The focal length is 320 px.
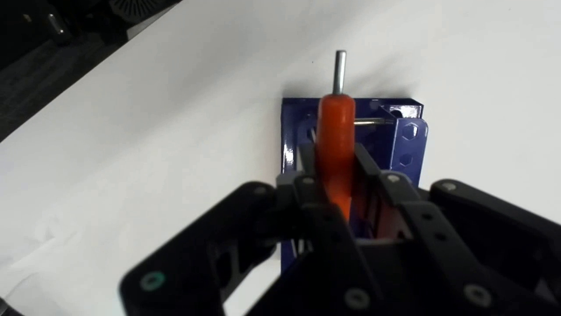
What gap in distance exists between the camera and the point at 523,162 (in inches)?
14.38

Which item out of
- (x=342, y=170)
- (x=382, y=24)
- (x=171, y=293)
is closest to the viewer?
(x=171, y=293)

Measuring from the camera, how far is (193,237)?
3.73 inches

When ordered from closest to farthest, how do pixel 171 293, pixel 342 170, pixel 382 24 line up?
pixel 171 293 < pixel 342 170 < pixel 382 24

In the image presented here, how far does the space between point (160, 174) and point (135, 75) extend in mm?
117

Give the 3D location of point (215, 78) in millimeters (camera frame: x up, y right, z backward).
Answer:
(89, -73, -354)

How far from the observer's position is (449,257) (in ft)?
0.27

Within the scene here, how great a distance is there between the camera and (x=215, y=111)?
0.37 metres

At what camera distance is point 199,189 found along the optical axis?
0.40m

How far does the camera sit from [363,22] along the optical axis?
33.5 cm

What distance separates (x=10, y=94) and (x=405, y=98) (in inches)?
48.09

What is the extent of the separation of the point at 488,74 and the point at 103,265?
0.52 m

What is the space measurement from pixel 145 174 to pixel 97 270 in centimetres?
15.1

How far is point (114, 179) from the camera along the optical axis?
1.259 feet

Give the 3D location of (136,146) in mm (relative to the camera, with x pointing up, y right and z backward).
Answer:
(15, -169, -373)

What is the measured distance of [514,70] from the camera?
0.34 meters

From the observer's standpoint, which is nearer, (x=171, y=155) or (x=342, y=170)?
(x=342, y=170)

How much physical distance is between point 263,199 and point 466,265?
6.4 cm

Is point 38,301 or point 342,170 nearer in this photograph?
point 342,170

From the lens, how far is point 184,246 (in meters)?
0.09

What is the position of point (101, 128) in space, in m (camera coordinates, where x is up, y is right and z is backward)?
(0.034, -0.201, -0.357)

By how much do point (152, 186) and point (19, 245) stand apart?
0.17m

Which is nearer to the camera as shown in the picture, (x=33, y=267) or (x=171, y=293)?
(x=171, y=293)
